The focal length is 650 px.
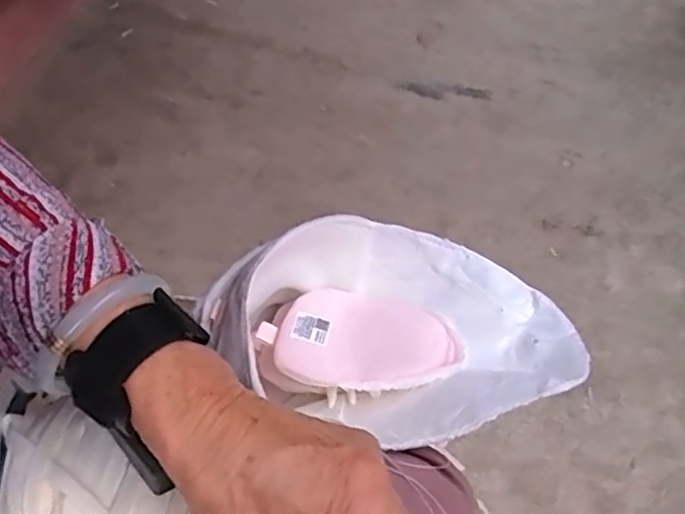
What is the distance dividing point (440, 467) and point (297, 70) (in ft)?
3.950

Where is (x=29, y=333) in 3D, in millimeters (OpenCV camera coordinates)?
(-129, 32, 265)

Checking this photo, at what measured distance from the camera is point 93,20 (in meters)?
1.502

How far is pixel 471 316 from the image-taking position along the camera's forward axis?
0.446m

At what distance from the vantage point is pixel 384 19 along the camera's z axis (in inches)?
67.03

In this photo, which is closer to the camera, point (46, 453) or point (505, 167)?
point (46, 453)

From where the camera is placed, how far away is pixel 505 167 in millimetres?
1303

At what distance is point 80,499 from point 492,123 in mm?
1195

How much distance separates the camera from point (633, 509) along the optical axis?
758 millimetres

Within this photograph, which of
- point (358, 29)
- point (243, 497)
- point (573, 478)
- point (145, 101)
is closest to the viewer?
point (243, 497)

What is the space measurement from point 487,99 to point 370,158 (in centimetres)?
33.6

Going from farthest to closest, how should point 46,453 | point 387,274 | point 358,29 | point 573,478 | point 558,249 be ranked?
point 358,29 → point 558,249 → point 573,478 → point 387,274 → point 46,453

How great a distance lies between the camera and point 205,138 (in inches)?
48.60

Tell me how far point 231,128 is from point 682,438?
926 mm

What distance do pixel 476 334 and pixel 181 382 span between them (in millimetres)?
243

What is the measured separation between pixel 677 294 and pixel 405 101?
65.8 cm

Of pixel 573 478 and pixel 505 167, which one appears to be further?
pixel 505 167

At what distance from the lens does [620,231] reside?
1.114 m

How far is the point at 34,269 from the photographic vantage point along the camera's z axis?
0.260m

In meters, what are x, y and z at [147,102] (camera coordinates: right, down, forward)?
(-0.386, -0.305, 1.279)

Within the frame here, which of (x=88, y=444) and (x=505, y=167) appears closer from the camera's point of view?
(x=88, y=444)

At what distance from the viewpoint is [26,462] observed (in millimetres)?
306

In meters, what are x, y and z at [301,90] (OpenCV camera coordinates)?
(-0.087, -0.351, 1.364)
